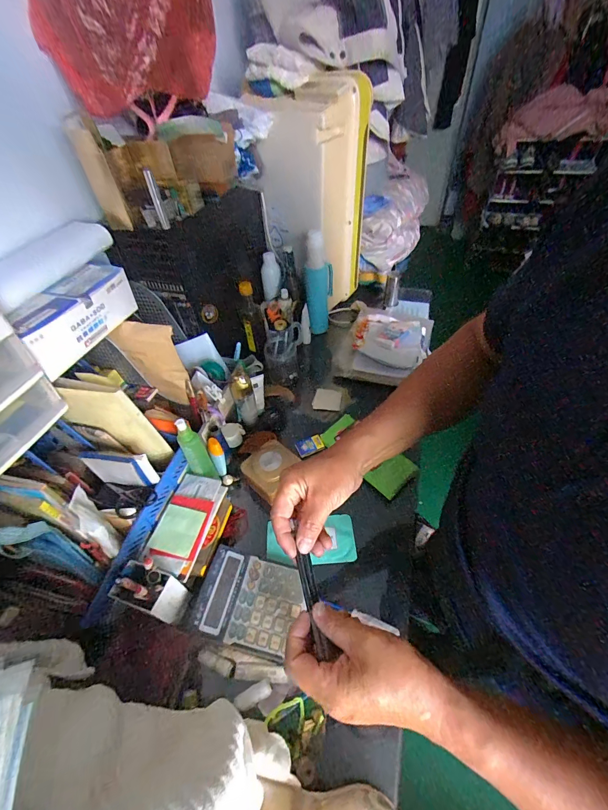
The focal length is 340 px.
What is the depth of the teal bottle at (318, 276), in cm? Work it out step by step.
Opposite edges: (317, 229), (317, 335)
True span ≈ 30.1 cm
Span in pixels = 335 - 229 = 106 px
Distance = focal length · true span / span in pixels = 340 · 30.1 / 106 = 96.5 cm
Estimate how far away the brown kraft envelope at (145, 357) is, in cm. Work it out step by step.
Opposite edges: (119, 325), (189, 404)
True span ≈ 20.7 cm
Span in pixels = √((189 - 119)² + (404 - 325)²) = 106 px
Distance = focal length · true span / span in pixels = 340 · 20.7 / 106 = 66.4 cm
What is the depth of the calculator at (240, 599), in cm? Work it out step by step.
Opposite edges: (204, 578), (306, 612)
True span ≈ 17.5 cm
Span in pixels = √((306 - 204)² + (612 - 578)²) = 108 px
Distance = focal length · true span / span in pixels = 340 · 17.5 / 108 = 55.1 cm
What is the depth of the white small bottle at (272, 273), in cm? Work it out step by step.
Opposite edges: (268, 251), (274, 299)
True span ≈ 14.0 cm
Span in pixels = √((274 - 268)² + (299 - 251)²) = 48 px
Distance = focal length · true span / span in pixels = 340 · 14.0 / 48 = 99.2 cm
